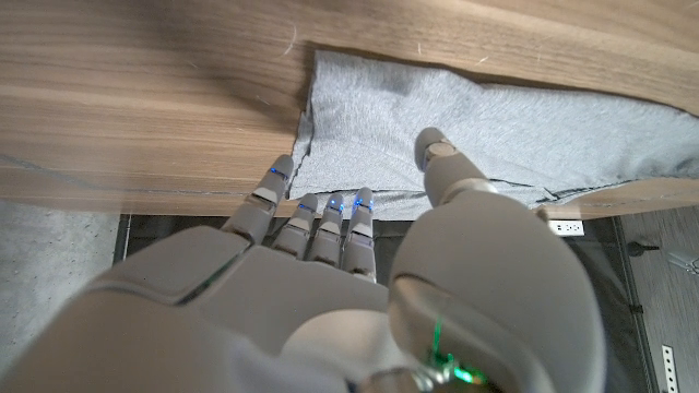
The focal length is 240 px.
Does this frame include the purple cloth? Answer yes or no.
no
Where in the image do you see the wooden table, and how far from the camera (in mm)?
(131, 98), 173 millimeters
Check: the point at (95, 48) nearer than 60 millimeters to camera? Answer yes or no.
no
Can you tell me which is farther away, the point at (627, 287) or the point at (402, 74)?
the point at (627, 287)
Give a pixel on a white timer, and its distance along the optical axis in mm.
no white timer in this image
